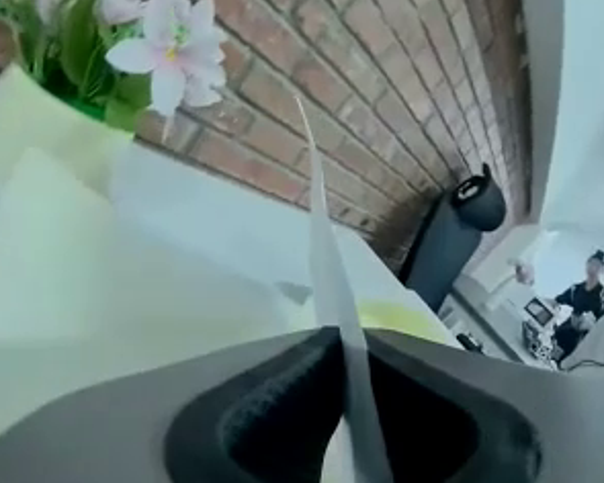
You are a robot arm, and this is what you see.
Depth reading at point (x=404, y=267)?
approx. 33.9 inches
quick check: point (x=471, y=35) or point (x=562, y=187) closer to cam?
point (x=471, y=35)
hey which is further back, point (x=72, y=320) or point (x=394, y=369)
point (x=72, y=320)
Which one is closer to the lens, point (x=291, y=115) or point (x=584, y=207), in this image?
point (x=291, y=115)
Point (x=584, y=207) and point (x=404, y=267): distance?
approx. 92.5 inches
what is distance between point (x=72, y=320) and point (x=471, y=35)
approx. 30.8 inches
